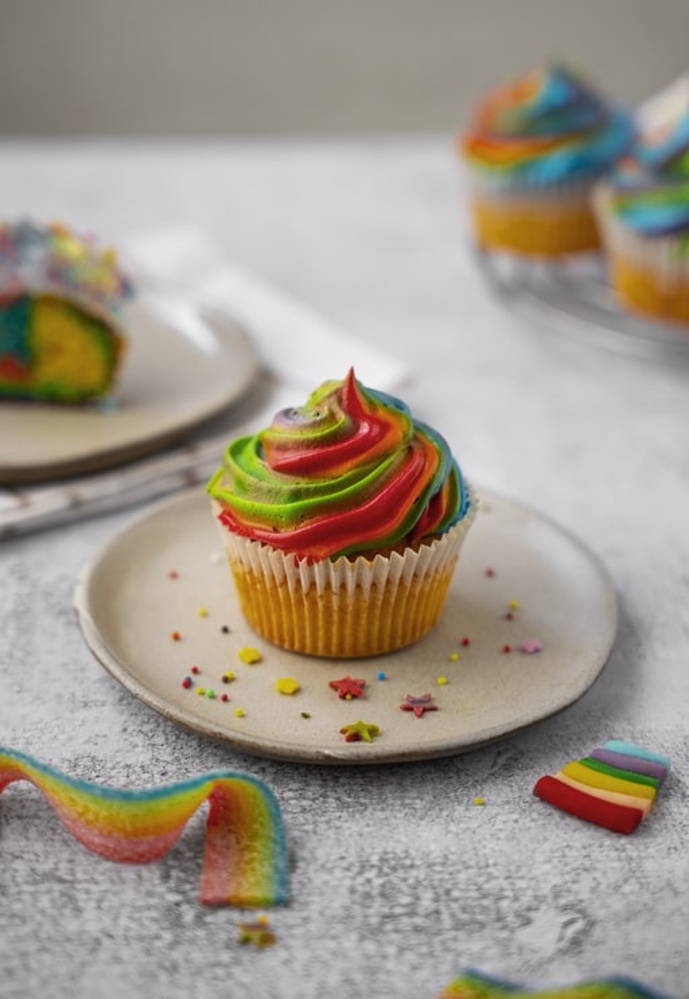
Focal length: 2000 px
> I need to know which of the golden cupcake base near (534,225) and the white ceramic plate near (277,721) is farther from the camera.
The golden cupcake base sits farther back.
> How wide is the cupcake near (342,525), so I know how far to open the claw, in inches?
roughly 2.7 in
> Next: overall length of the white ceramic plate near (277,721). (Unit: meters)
I'd guess 0.149 m.
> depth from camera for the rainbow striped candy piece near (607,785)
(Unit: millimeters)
Estimated at 518 mm.
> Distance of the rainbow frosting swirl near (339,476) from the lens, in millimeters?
545 mm or so.
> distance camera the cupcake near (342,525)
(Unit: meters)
The cupcake near (342,525) sits about 0.542 m away.
